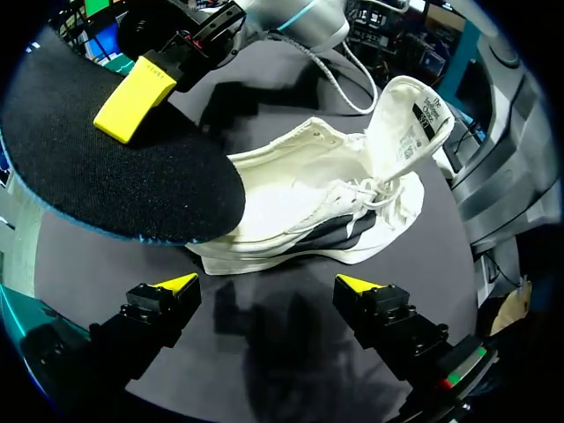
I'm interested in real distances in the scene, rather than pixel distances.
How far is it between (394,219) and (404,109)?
0.11 meters

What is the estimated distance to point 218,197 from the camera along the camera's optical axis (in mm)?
95

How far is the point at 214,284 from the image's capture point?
17.8cm

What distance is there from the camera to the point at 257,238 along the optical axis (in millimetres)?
121

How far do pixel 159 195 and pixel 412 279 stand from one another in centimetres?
27.6

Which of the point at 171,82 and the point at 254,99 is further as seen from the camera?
the point at 254,99

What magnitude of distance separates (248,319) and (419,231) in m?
0.26

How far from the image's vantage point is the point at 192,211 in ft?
0.26

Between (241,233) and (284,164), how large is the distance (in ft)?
0.25

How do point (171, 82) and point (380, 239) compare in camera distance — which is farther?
point (380, 239)

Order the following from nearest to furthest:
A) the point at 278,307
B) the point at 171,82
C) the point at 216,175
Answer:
the point at 171,82, the point at 216,175, the point at 278,307

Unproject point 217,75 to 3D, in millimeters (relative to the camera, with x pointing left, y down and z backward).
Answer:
(155, -358, -380)

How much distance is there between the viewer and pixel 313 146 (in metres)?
0.14

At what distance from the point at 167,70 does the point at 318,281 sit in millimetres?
217

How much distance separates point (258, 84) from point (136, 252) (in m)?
0.41

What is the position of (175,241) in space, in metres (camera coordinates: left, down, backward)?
(0.040, 0.012, -0.067)

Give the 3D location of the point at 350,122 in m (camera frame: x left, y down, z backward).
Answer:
(-0.141, -0.169, -0.306)

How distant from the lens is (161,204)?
0.07 metres

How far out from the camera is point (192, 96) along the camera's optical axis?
0.33 metres

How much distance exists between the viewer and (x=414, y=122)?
3.81 inches

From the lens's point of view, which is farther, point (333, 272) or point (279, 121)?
point (279, 121)

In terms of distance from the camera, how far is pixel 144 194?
0.203 ft

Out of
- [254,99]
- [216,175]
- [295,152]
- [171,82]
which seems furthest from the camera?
[254,99]
